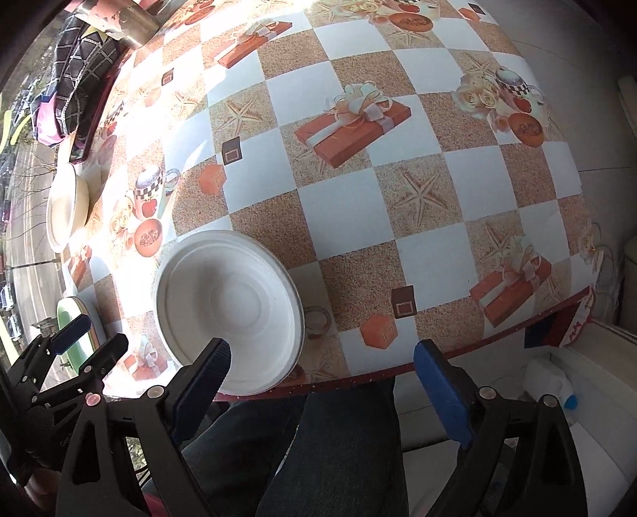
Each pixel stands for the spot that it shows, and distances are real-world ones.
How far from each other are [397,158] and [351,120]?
1.87 inches

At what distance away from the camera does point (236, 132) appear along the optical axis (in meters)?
0.19

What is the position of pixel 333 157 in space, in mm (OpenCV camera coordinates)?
(11, -78, 180)

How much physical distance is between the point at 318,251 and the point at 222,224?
85 millimetres

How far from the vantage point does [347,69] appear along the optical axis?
0.17m

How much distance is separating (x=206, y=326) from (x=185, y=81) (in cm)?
26.2

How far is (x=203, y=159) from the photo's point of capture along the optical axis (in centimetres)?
19.5

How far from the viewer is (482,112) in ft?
0.51

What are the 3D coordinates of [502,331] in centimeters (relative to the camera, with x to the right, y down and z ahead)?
(16.4, 6.3, 16.8)

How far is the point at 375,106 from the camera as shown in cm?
17.1

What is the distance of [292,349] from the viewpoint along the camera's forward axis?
157 mm

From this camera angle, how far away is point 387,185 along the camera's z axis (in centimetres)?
17.5

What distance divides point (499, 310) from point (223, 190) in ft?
0.85

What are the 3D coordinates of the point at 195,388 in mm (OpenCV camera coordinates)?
(-45, 46, 72)

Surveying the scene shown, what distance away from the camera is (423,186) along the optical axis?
0.562 feet

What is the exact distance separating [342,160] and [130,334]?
11.80 inches

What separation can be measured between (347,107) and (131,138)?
0.25 m

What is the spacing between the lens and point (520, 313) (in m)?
0.16
